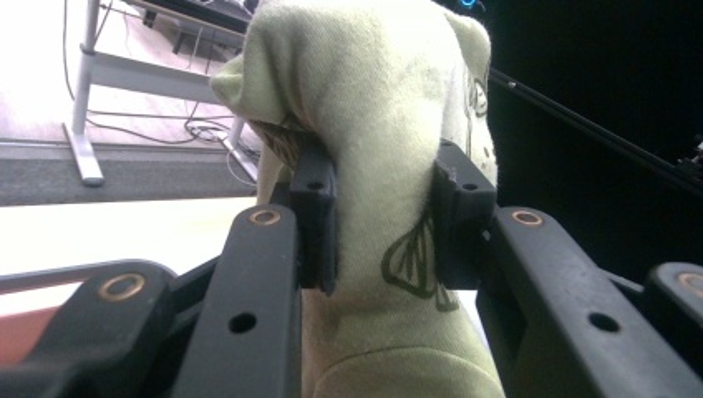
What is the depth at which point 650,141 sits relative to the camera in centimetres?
108.5

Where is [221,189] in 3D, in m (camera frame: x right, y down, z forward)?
(-0.645, -0.046, 1.781)

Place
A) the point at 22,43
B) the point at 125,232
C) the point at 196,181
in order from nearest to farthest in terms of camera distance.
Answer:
1. the point at 125,232
2. the point at 196,181
3. the point at 22,43

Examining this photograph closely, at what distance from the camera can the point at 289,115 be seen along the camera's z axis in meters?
0.10

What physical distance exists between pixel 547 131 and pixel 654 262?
525mm

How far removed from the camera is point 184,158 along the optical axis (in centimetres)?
186.1

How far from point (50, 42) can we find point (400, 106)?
2.91 metres

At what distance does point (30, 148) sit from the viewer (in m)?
1.38

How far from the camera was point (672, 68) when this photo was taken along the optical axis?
1033mm

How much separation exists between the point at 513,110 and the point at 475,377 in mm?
1397

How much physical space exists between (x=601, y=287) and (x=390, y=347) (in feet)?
0.18

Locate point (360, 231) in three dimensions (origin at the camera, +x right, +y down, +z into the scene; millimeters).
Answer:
(2, 8, 94)

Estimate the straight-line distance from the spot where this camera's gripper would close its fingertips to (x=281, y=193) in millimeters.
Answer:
26

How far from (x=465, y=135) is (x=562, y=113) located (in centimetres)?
129.3

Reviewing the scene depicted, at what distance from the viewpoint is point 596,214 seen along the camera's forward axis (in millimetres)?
1197

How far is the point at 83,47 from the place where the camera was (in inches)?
54.55

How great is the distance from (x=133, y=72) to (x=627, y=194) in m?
1.96

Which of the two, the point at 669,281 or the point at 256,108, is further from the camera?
the point at 256,108

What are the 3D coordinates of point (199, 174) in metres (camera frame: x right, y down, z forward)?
(-0.762, -0.121, 1.803)

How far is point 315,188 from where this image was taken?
8.6 centimetres

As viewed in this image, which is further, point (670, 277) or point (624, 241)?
point (624, 241)

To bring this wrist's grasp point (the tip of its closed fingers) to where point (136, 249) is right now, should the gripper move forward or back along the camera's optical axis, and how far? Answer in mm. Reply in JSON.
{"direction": "forward", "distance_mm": 305}

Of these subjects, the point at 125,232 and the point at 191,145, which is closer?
the point at 125,232

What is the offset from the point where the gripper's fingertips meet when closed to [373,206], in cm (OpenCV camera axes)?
(0.1, 0.7, -1.4)

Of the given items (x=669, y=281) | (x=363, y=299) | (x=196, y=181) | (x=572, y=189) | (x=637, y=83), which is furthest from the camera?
(x=196, y=181)

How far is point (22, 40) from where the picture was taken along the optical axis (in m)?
2.02

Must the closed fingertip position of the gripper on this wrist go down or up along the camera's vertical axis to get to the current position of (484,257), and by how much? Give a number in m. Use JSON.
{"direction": "down", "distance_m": 0.019}
